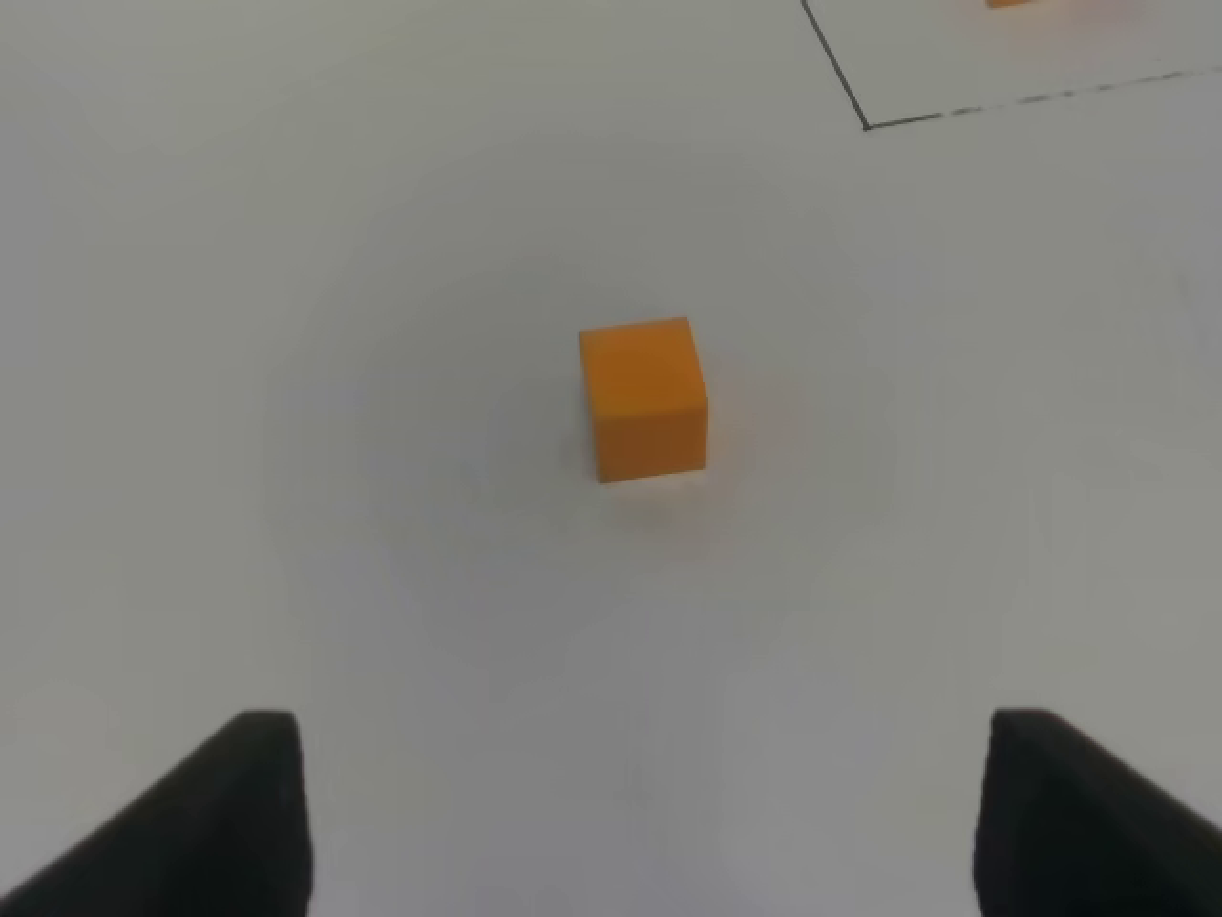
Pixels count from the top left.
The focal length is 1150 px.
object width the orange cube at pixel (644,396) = 38 mm
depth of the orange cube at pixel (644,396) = 374 mm
